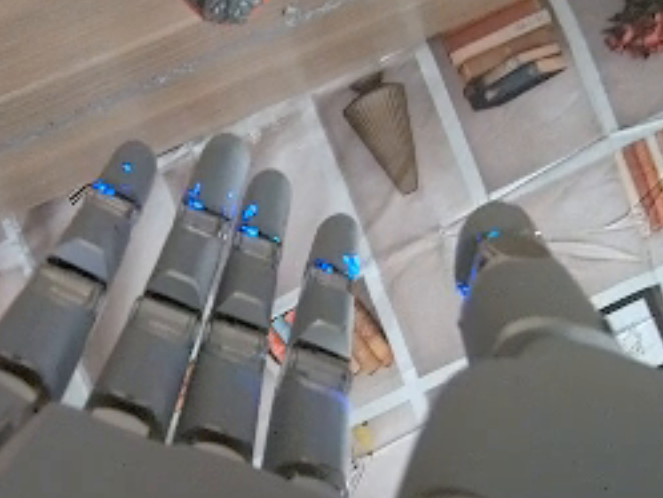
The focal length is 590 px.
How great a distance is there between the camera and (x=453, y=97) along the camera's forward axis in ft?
2.453

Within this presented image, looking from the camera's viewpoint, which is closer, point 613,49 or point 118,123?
point 118,123

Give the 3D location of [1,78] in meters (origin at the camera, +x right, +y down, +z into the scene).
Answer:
(-0.179, -0.085, 0.306)

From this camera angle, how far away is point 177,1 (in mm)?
324

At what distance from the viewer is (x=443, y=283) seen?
74.4cm

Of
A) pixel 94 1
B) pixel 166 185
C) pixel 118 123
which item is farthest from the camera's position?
pixel 166 185

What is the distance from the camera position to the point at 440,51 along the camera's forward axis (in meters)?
0.747

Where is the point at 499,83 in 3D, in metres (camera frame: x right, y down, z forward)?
(0.189, -0.175, 0.757)

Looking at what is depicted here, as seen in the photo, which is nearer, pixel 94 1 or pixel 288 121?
pixel 94 1

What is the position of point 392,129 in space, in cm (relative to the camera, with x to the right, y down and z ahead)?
(6.6, -12.7, 73.4)

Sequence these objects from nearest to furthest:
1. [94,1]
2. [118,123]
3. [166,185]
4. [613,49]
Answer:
1. [94,1]
2. [118,123]
3. [166,185]
4. [613,49]

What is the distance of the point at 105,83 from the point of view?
38.7 cm

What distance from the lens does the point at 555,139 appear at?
76.7 cm

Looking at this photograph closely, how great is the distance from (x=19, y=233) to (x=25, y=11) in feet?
1.549

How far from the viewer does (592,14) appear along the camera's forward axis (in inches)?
30.74

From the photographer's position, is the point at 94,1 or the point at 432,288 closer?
the point at 94,1

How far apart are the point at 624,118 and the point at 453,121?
0.204m

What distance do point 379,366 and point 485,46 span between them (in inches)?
14.58

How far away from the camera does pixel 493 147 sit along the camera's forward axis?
0.754 meters

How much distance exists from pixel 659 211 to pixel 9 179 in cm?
73.1

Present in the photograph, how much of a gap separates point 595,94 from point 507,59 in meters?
0.112

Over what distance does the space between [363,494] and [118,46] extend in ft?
1.913

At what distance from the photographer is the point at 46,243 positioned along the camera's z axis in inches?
26.24
